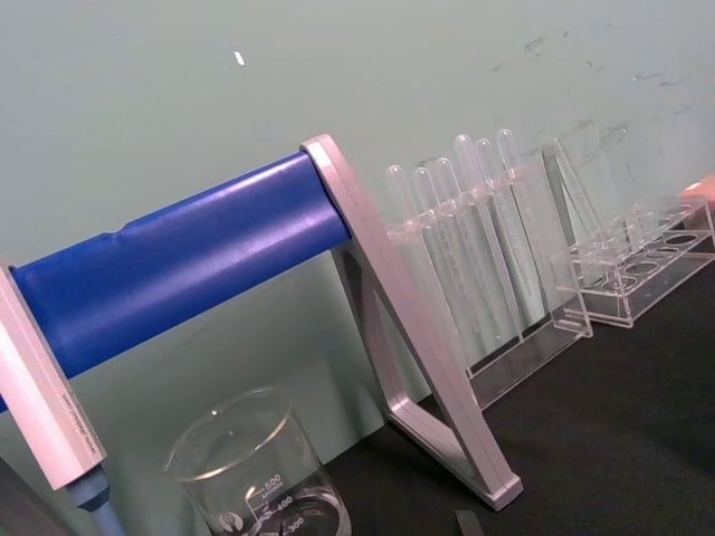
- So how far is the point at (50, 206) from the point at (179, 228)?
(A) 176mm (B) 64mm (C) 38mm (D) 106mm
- A
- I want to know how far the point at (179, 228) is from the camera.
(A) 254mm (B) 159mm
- A
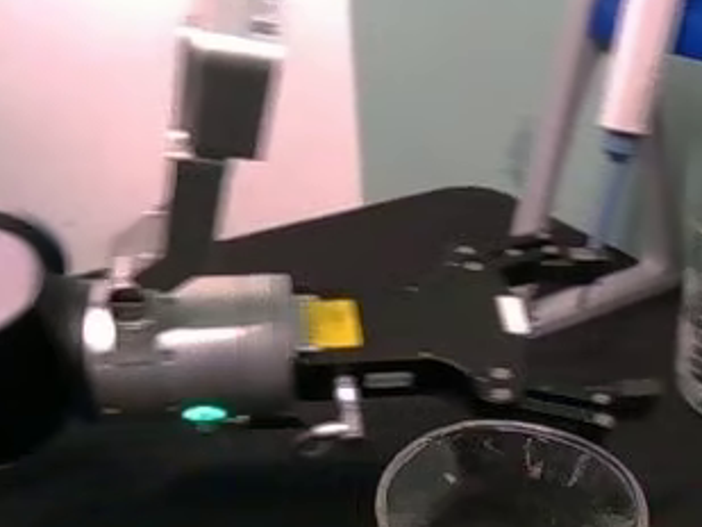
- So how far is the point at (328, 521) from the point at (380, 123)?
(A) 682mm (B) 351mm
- A
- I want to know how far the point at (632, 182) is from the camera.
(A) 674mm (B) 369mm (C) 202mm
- A
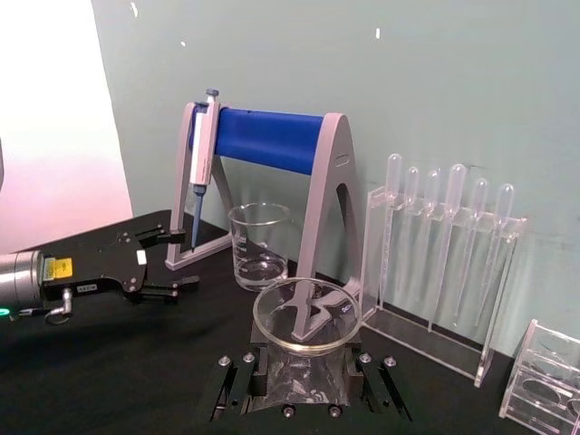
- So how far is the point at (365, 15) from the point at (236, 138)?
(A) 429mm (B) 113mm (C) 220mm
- C
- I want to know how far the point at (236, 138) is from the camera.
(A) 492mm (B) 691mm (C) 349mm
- A
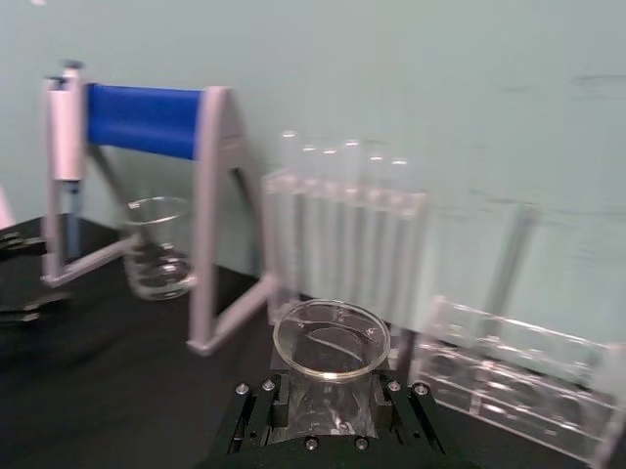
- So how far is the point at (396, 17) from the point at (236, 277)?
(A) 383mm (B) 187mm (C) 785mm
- A
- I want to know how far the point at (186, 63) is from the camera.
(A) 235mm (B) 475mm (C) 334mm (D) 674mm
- B
